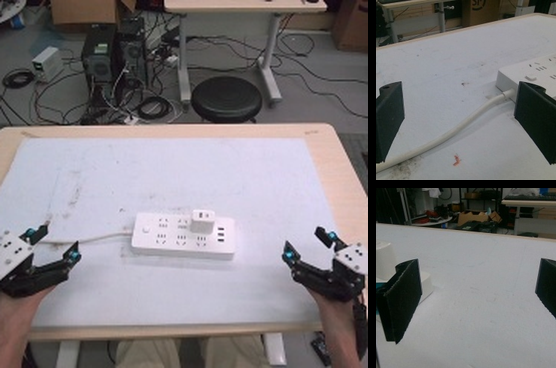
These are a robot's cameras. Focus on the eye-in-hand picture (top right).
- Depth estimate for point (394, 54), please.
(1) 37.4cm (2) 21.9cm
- 1
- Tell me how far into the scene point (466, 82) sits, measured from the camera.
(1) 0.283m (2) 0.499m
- 1
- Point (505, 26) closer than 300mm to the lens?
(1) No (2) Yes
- 1
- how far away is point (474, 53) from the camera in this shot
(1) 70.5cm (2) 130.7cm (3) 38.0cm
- 3
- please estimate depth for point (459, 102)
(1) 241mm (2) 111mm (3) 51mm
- 1
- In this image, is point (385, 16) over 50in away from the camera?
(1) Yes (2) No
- 1
